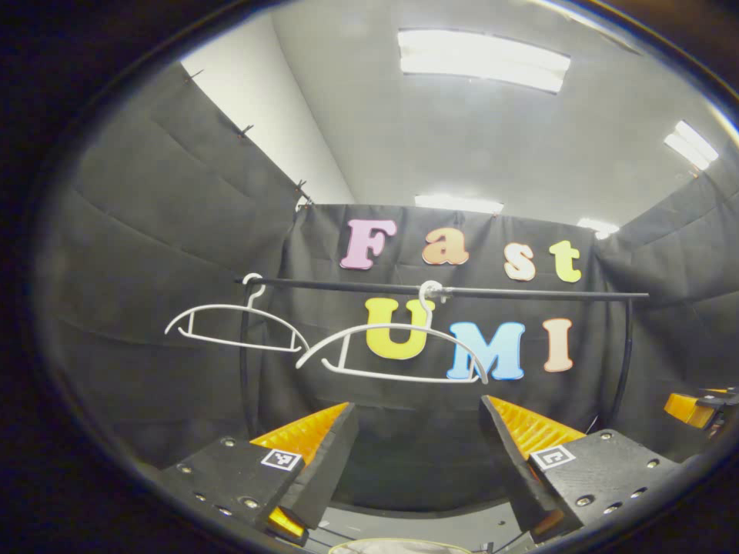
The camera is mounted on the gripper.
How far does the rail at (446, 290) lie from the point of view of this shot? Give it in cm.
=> ~44.3 cm
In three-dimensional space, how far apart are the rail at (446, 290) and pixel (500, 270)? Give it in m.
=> ~0.813 m
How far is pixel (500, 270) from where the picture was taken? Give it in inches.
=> ~42.7 in
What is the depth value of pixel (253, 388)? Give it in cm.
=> ~106.2 cm
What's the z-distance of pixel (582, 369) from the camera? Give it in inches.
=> ~32.0 in
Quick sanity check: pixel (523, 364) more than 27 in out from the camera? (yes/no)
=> yes
